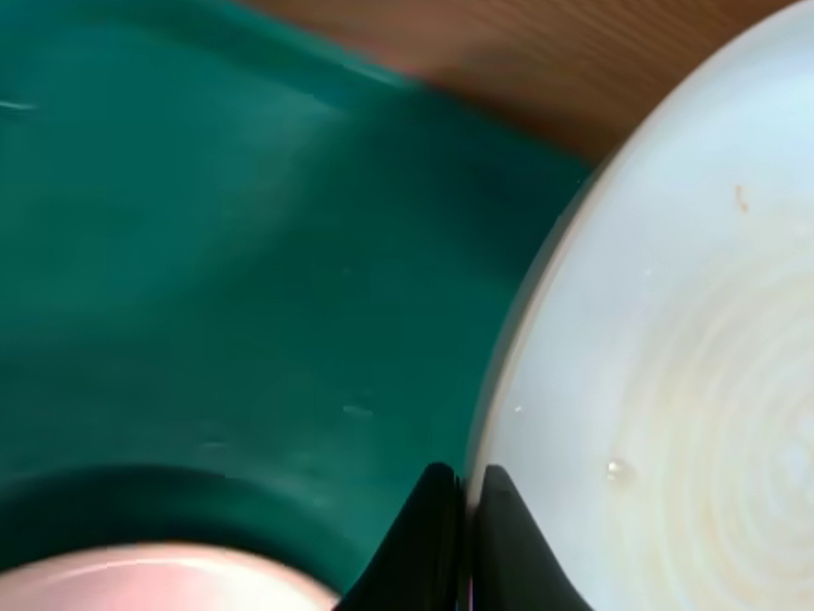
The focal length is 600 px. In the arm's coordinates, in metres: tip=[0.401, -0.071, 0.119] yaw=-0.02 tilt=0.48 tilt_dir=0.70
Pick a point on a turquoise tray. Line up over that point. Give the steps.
Turquoise tray: pixel (209, 231)
Spot straight below the gripper: (332, 325)
Offset right in the image ≈ -0.039 m
Offset up in the image ≈ 0.033 m
Image right, in the arm's axes = (cos(yaw), sin(yaw)) = (cos(-0.02), sin(-0.02)) = (1.000, -0.020)
Image up, in the arm's axes = (-sin(yaw), cos(yaw)) = (0.020, 1.000)
Move = offset right × image right + offset up × image up = -0.039 × (1.000, -0.020) + 0.033 × (0.020, 1.000) = (-0.038, 0.034) m
Target = tip + move = (0.401, -0.071) + (-0.038, 0.034) = (0.363, -0.037) m
Length of the move = √((-0.038)² + 0.034²) = 0.051 m
Lined up already (within 0.02 m)? 0.051 ≥ 0.02, so no
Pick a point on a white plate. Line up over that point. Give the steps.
White plate: pixel (759, 429)
Spot straight below the gripper: (332, 325)
Offset right in the image ≈ 0.074 m
Offset up in the image ≈ -0.004 m
Image right, in the arm's axes = (cos(yaw), sin(yaw)) = (cos(-0.02), sin(-0.02)) = (1.000, -0.020)
Image up, in the arm's axes = (-sin(yaw), cos(yaw)) = (0.020, 1.000)
Move = offset right × image right + offset up × image up = 0.074 × (1.000, -0.020) + (-0.004) × (0.020, 1.000) = (0.074, -0.005) m
Target = tip + move = (0.401, -0.071) + (0.074, -0.005) = (0.475, -0.076) m
Length of the move = √(0.074² + (-0.005)²) = 0.074 m
Lined up already (within 0.02 m)? 0.074 ≥ 0.02, so no
